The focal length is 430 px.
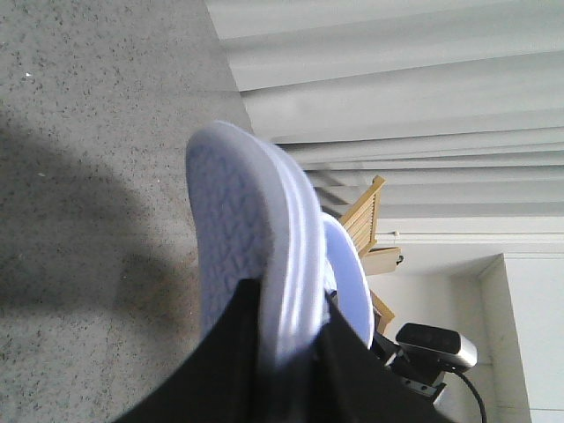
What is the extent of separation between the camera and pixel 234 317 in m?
0.09

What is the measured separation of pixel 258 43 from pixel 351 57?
0.492 ft

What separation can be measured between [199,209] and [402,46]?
0.62 metres

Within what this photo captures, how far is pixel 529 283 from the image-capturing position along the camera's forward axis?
143.7 centimetres

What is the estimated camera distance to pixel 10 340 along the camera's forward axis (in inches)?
9.98

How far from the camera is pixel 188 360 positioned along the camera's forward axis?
0.254 feet

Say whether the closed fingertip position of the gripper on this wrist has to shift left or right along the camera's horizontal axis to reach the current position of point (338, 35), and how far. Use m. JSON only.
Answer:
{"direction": "right", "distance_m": 0.087}

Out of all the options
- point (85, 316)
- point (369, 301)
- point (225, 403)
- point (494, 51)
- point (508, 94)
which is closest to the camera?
point (225, 403)

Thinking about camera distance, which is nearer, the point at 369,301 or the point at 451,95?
the point at 369,301

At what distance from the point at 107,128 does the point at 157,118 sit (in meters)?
0.10

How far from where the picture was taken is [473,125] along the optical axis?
850mm

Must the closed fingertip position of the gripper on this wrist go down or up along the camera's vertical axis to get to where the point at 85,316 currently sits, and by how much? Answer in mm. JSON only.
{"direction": "down", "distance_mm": 58}

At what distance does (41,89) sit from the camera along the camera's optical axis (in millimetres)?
283

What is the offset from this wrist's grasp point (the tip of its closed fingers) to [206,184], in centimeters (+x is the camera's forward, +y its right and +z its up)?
(3.0, -2.5, 3.6)

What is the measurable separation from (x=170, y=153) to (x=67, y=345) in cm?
23.4

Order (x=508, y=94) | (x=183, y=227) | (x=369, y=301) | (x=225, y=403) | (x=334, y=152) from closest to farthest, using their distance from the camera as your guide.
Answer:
(x=225, y=403) < (x=369, y=301) < (x=183, y=227) < (x=508, y=94) < (x=334, y=152)

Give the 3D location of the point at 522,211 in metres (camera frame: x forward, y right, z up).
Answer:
(1.211, 0.662, -0.047)

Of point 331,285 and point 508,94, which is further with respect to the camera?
point 508,94

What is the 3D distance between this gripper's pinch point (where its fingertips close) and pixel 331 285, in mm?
110

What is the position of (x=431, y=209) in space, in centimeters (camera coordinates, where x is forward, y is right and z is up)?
(124.6, 42.6, -4.4)

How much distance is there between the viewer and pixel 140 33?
41.8 cm

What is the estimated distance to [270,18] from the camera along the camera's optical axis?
2.066 feet

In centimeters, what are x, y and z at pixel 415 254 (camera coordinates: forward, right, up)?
(161.7, 49.3, -22.4)

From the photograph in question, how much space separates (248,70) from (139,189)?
1.281 ft

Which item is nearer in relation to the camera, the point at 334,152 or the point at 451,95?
the point at 451,95

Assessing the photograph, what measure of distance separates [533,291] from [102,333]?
145.8 centimetres

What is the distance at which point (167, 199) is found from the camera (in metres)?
0.47
